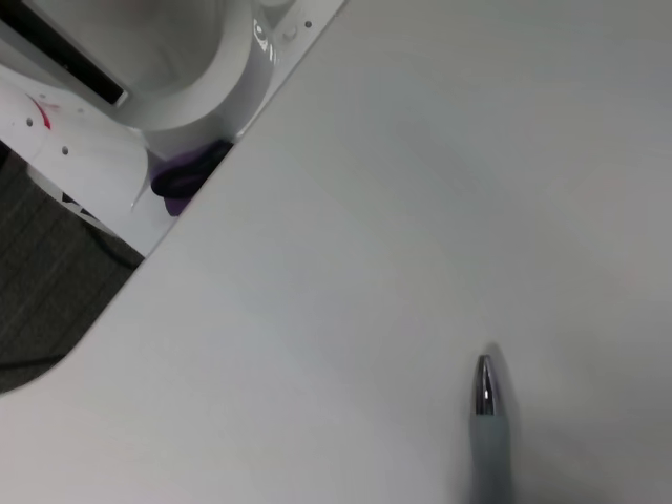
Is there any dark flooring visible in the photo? Yes, some dark flooring can be seen at the left side.
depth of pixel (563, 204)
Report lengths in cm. 19.1
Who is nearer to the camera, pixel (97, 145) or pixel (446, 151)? pixel (446, 151)
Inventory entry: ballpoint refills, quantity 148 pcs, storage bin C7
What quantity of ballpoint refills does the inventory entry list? The entry lists 148 pcs of ballpoint refills.
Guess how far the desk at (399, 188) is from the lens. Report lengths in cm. 19.6
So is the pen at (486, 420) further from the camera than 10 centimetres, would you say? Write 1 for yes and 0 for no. 1
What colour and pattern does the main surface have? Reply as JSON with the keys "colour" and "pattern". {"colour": "white", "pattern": "plain"}
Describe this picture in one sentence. A pen with a metal tip and a grey grip lies on a plain white surface, with white robot-like equipment at the upper left and dark flooring beyond the edge.
